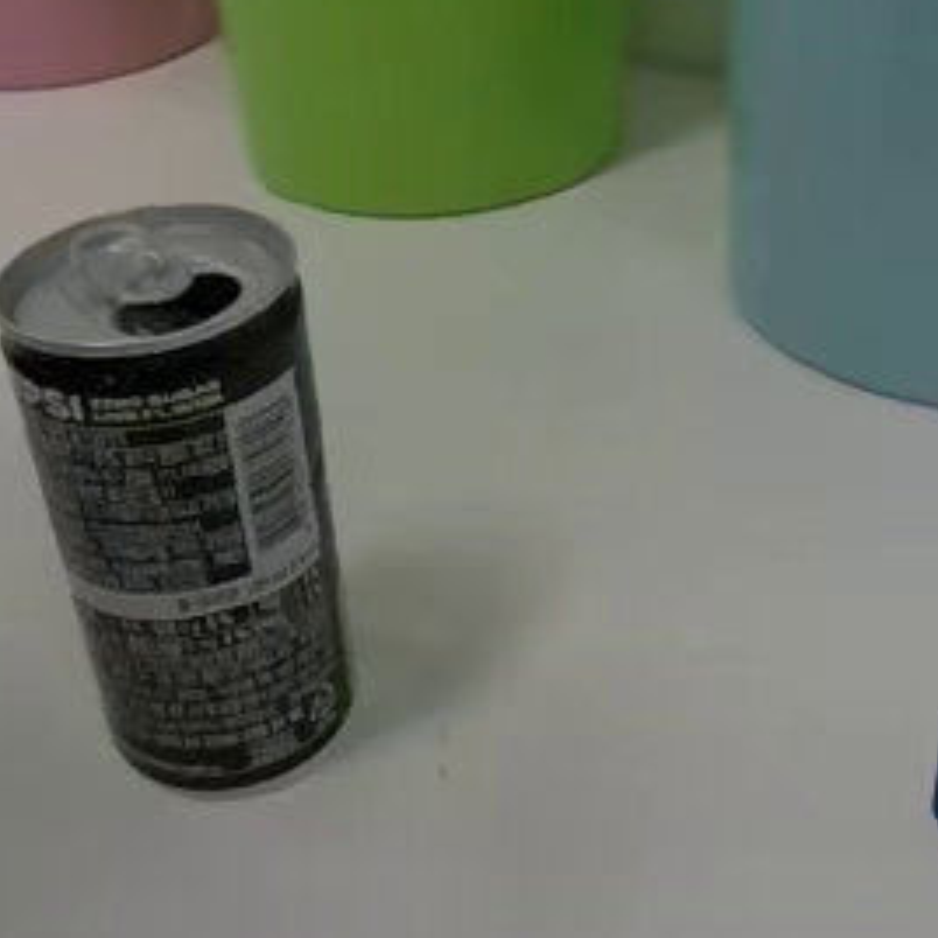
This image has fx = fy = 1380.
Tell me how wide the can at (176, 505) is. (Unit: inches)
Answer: Looks like 1.9 in.
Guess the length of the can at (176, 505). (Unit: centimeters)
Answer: Maybe 11.2 cm.
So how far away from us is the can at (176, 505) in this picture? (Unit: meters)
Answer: Roughly 0.231 m.
